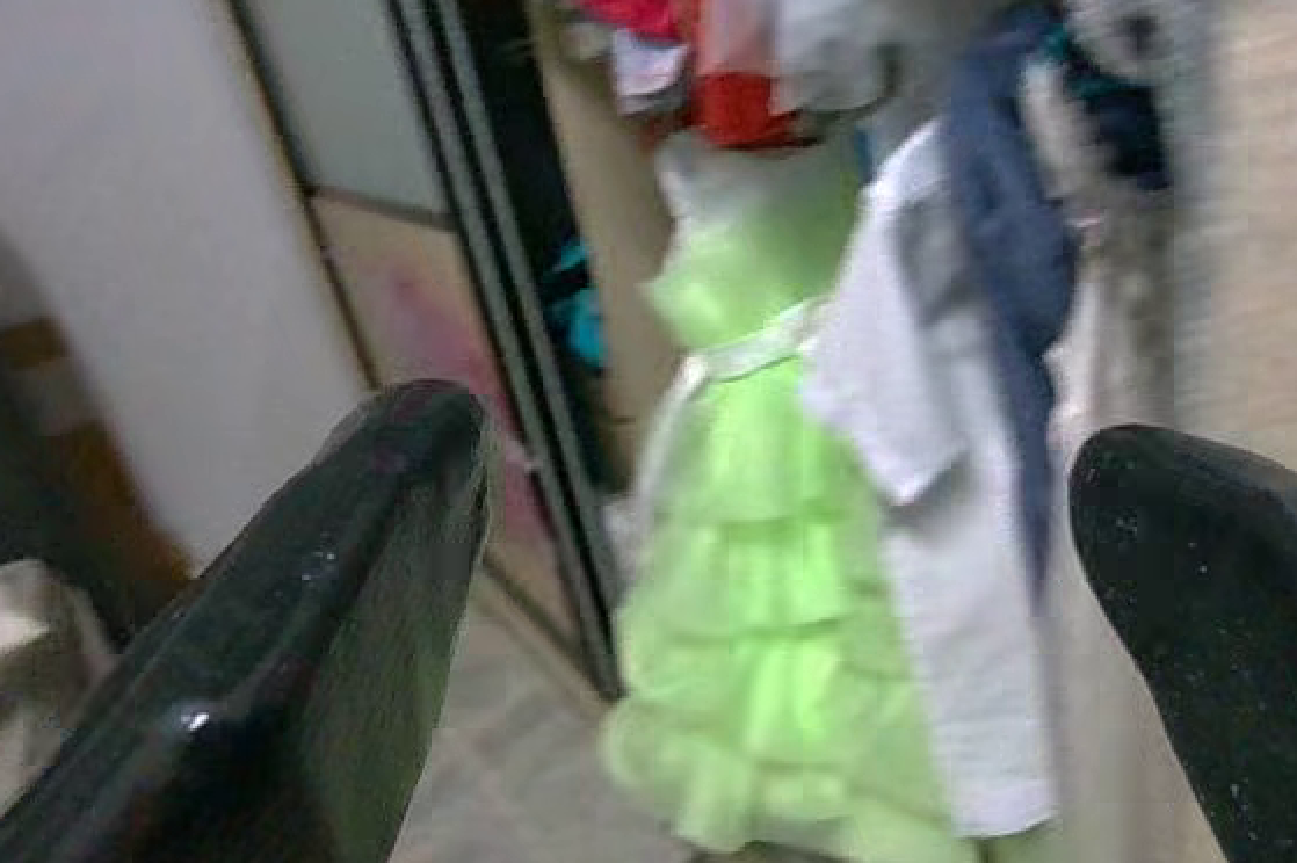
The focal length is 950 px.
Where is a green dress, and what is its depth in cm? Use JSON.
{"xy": [766, 724], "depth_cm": 78.1}
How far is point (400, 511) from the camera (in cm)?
7.3
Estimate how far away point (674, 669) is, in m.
0.821
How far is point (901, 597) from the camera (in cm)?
61.2
